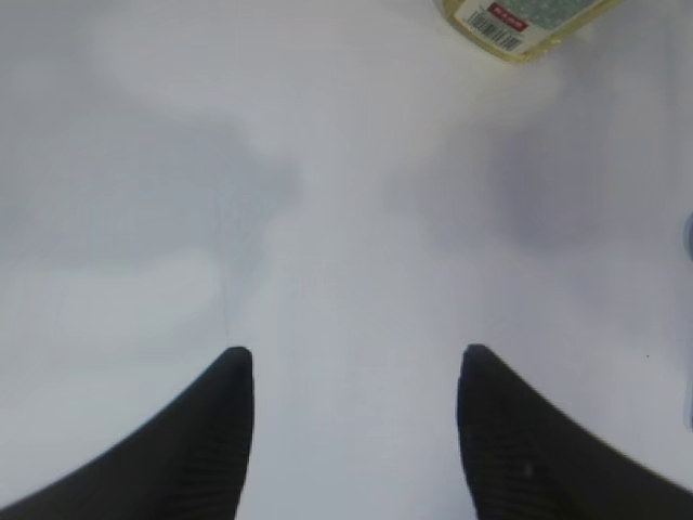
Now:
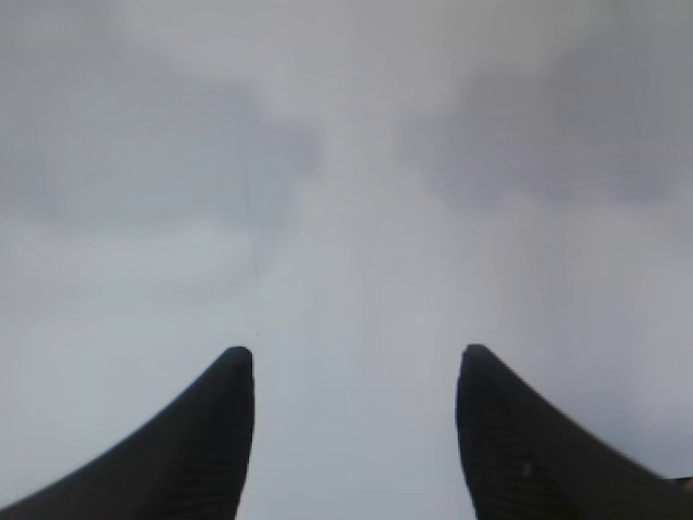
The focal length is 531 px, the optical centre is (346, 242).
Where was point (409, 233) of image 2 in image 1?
[378, 310]
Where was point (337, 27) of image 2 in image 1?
[312, 120]
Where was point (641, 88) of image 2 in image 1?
[589, 180]
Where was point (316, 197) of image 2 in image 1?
[289, 275]
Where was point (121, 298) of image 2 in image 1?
[92, 373]
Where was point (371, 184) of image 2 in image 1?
[342, 263]
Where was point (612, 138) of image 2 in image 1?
[564, 224]
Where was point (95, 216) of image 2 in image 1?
[71, 291]
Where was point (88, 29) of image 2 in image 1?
[77, 116]
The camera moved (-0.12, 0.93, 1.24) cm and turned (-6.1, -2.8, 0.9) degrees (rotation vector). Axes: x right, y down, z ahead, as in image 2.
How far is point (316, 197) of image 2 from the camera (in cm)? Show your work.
Same point in image 1: (289, 275)
Lens distortion: small
With the camera's turn undone = (289, 275) rotated by (6.1, 2.8, -0.9) degrees = (315, 219)
Disparity in y = 219 - 197 = 22 px
Pixels from centre = 219 - 242 = -23 px
Depth = (focal length * move down - pixels from centre * move ahead) / disparity = (531 * 0.93 - (-23) * 1.24) / 22 = (493.83 - (-28.52)) / 22 = 522.35 / 22 = 23.7 cm
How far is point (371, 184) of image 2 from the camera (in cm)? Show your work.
Same point in image 1: (342, 263)
Lens distortion: small
With the camera's turn undone = (342, 263) rotated by (6.1, 2.8, -0.9) degrees = (368, 206)
Disparity in y = 206 - 184 = 22 px
Pixels from centre = 206 - 242 = -36 px
Depth = (focal length * move down - pixels from centre * move ahead) / disparity = (531 * 0.93 - (-36) * 1.24) / 22 = (493.83 - (-44.64)) / 22 = 538.47 / 22 = 24.5 cm
